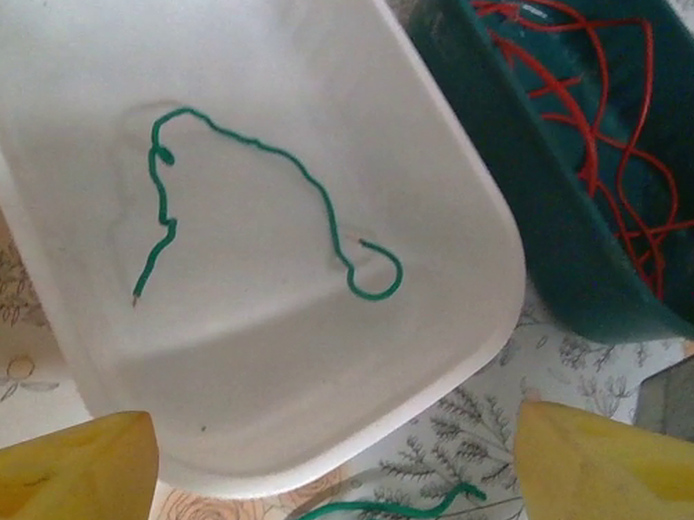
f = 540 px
Query: quick q: the white bin located at (17, 71) farther from cam than the teal bin located at (473, 71)? Yes or no?
Result: no
Query: Would point (523, 24) be farther from the viewpoint than point (488, 203)? Yes or no?
Result: yes
Query: Which is closer to where the photo was taken from, point (544, 245) or point (102, 317)? Reply in plain English.
Result: Point (102, 317) is nearer the lens.
Query: I'd like the distance from the camera to point (452, 159). Reply in plain English.
Result: Approximately 220 millimetres.
Query: Depth to point (31, 180), please. Reply in plain English.
Result: Around 201 millimetres.
Query: If you measured straight from point (31, 180) to the teal bin located at (473, 71) with a ruler, what would you get? Reply in plain English.
Result: My estimate is 201 millimetres.
